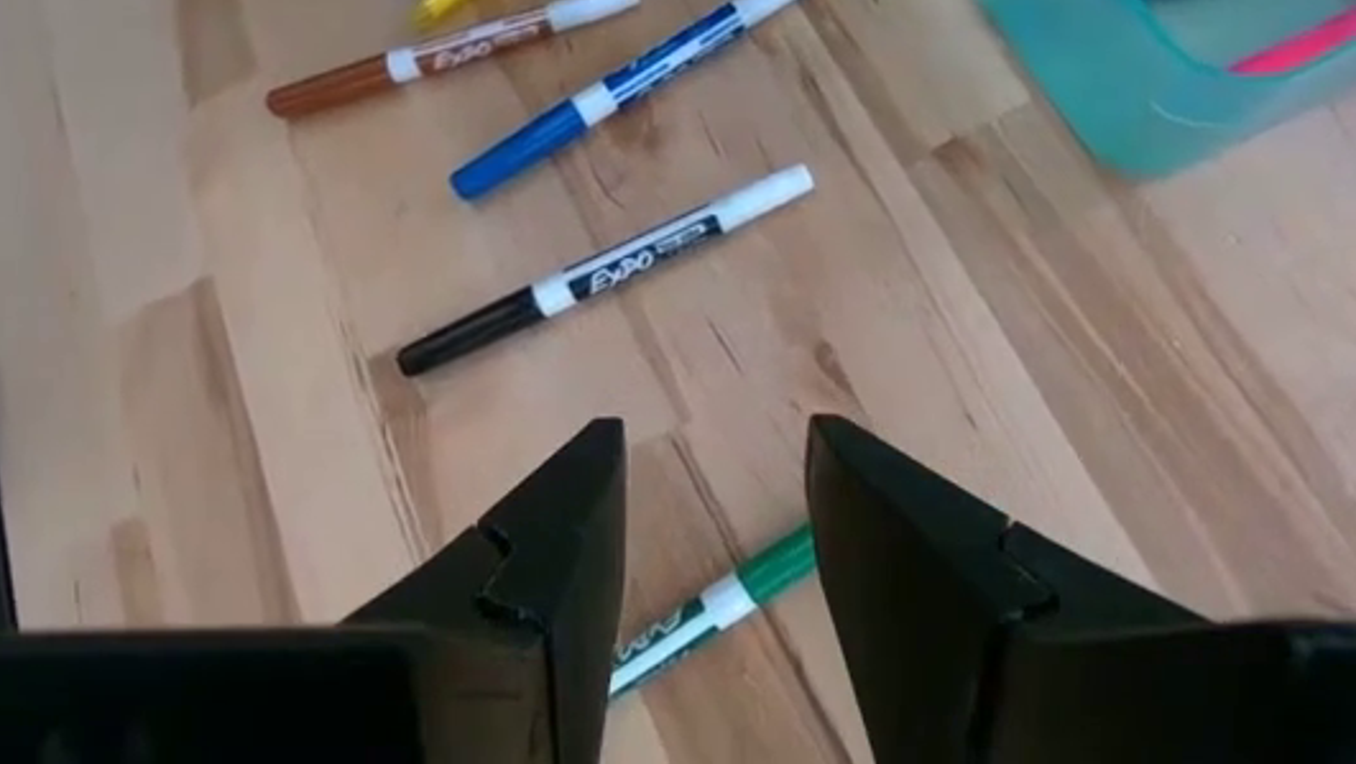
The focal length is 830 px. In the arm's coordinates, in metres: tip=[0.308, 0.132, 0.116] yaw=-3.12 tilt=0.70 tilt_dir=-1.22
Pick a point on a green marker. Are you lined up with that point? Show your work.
Green marker: at (787, 563)
Going straight down, the gripper lands at: (808, 508)
Gap right in the image: about -0.005 m
Gap up in the image: about -0.015 m
Image right, in the arm's axes = (cos(yaw), sin(yaw)) = (cos(-3.12), sin(-3.12)) = (-1.000, -0.022)
Image up, in the arm's axes = (-sin(yaw), cos(yaw)) = (0.022, -1.000)
Move = gap right * image right + gap up * image up = -0.005 * (-1.000, -0.022) + (-0.015) * (0.022, -1.000) = (0.005, 0.015) m
New position = tip + move = (0.308, 0.132) + (0.005, 0.015) = (0.313, 0.147) m
Distance to move = sqrt(0.005^2 + 0.015^2) = 0.016 m
Lined up (within 0.02 m)? 0.016 < 0.02, so yes
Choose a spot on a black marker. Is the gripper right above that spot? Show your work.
Black marker: at (588, 279)
Going straight down, the gripper lands at: (808, 508)
Gap right in the image: about -0.060 m
Gap up in the image: about 0.065 m
Image right, in the arm's axes = (cos(yaw), sin(yaw)) = (cos(-3.12), sin(-3.12)) = (-1.000, -0.022)
Image up, in the arm's axes = (-sin(yaw), cos(yaw)) = (0.022, -1.000)
Move = gap right * image right + gap up * image up = -0.060 * (-1.000, -0.022) + 0.065 * (0.022, -1.000) = (0.061, -0.064) m
New position = tip + move = (0.308, 0.132) + (0.061, -0.064) = (0.369, 0.068) m
Distance to move = sqrt(0.061^2 + (-0.064)^2) = 0.088 m
Lined up (within 0.02 m)? 0.088 >= 0.02, so no
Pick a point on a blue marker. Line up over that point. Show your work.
Blue marker: at (708, 37)
Going straight down, the gripper lands at: (808, 508)
Gap right in the image: about -0.022 m
Gap up in the image: about 0.145 m
Image right, in the arm's axes = (cos(yaw), sin(yaw)) = (cos(-3.12), sin(-3.12)) = (-1.000, -0.022)
Image up, in the arm's axes = (-sin(yaw), cos(yaw)) = (0.022, -1.000)
Move = gap right * image right + gap up * image up = -0.022 * (-1.000, -0.022) + 0.145 * (0.022, -1.000) = (0.025, -0.145) m
New position = tip + move = (0.308, 0.132) + (0.025, -0.145) = (0.333, -0.013) m
Distance to move = sqrt(0.025^2 + (-0.145)^2) = 0.147 m
Lined up to begin with (within 0.02 m)? 0.147 >= 0.02, so no
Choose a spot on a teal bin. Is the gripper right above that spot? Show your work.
Teal bin: at (1127, 54)
Going straight down, the gripper lands at: (808, 508)
Gap right in the image: about 0.082 m
Gap up in the image: about 0.096 m
Image right, in the arm's axes = (cos(yaw), sin(yaw)) = (cos(-3.12), sin(-3.12)) = (-1.000, -0.022)
Image up, in the arm's axes = (-sin(yaw), cos(yaw)) = (0.022, -1.000)
Move = gap right * image right + gap up * image up = 0.082 * (-1.000, -0.022) + 0.096 * (0.022, -1.000) = (-0.080, -0.098) m
New position = tip + move = (0.308, 0.132) + (-0.080, -0.098) = (0.228, 0.034) m
Distance to move = sqrt((-0.080)^2 + (-0.098)^2) = 0.127 m
Lined up (within 0.02 m)? 0.127 >= 0.02, so no
